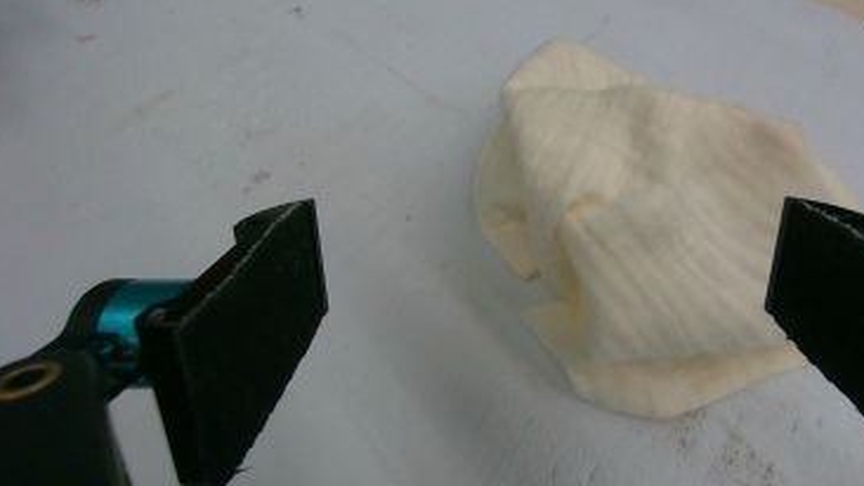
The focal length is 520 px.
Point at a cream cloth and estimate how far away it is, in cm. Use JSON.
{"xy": [638, 175], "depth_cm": 16.1}
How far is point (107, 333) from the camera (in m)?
0.07
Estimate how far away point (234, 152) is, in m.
0.27
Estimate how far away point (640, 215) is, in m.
0.15
